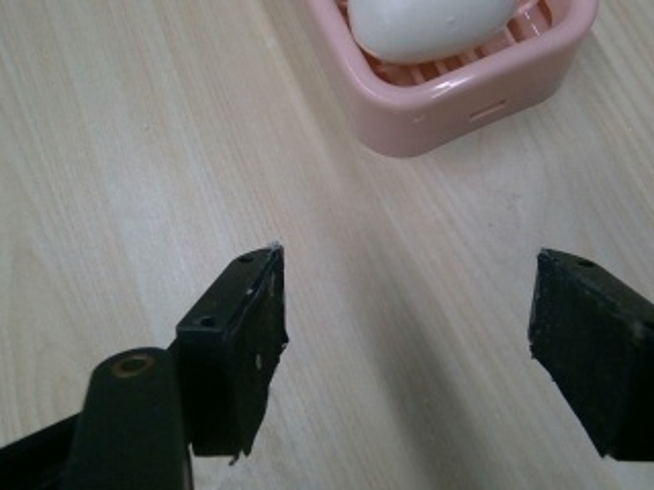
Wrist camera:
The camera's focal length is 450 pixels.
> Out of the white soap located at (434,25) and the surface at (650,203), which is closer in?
white soap located at (434,25)
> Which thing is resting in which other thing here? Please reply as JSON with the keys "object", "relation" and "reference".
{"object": "smooth white rounded object", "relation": "in", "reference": "pink slatted dish"}
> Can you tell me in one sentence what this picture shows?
A black two-fingered gripper is open above a pale wood-grain surface, with a pink slatted dish holding a smooth white object at the top of the view.
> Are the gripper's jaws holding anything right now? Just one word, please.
No
